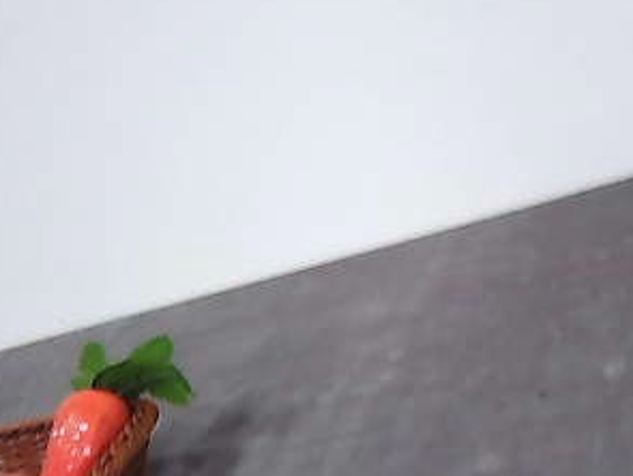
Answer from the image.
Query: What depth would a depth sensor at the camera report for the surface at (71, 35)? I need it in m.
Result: In camera coordinates, the surface at (71, 35) has a depth of 0.824 m.
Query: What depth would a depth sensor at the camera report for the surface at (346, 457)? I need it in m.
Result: In camera coordinates, the surface at (346, 457) has a depth of 0.533 m.
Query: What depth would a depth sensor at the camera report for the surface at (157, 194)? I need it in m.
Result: In camera coordinates, the surface at (157, 194) has a depth of 0.866 m.
